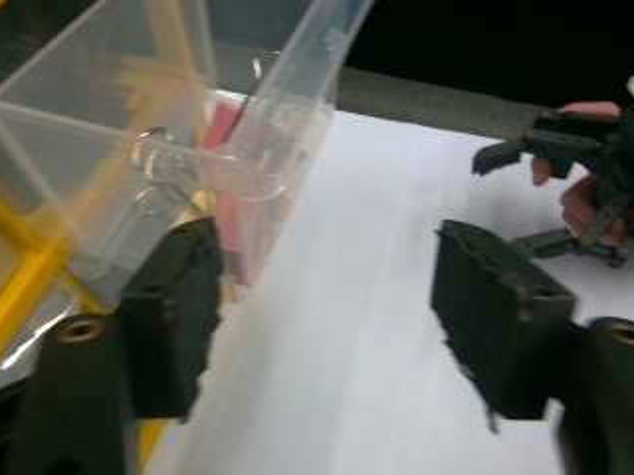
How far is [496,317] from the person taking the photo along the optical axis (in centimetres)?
7.8

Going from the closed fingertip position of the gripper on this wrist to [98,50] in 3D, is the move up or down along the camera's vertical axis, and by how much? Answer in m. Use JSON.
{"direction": "up", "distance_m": 0.069}

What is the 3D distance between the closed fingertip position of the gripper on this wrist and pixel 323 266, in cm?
30.4

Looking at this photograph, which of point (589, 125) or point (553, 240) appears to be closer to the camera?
point (553, 240)

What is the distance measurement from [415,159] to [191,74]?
0.347 metres

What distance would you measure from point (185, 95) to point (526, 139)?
0.278 m

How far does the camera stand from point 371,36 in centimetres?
134.3

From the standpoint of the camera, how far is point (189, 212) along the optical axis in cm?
10.4

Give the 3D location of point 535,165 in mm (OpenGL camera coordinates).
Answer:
(180, 60, -367)

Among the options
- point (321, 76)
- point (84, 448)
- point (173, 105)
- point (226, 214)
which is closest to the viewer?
point (84, 448)

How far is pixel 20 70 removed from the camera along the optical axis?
0.112m

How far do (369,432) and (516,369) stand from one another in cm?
28.9

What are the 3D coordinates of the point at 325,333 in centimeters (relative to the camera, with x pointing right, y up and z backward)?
(0.7, -8.4, -37.8)

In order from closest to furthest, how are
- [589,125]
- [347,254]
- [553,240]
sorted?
[553,240]
[589,125]
[347,254]

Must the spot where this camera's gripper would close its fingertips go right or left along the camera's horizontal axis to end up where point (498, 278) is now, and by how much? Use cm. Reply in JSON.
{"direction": "right", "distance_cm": 3.0}

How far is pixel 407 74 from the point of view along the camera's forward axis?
1412mm

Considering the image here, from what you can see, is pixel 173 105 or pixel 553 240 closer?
pixel 173 105

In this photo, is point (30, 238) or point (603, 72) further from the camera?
point (603, 72)

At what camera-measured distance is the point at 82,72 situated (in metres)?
0.132

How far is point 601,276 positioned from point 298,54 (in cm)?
41.5

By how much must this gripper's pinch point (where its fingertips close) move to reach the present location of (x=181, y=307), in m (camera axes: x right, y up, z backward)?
(-0.025, -0.004, 0.042)

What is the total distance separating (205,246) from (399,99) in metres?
1.447

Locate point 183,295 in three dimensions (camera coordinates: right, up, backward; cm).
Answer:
(-2.3, -1.0, -7.3)

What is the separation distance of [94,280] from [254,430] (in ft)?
0.625

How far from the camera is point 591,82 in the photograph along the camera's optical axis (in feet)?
4.138

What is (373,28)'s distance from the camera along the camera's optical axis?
4.333 feet

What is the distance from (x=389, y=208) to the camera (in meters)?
0.459
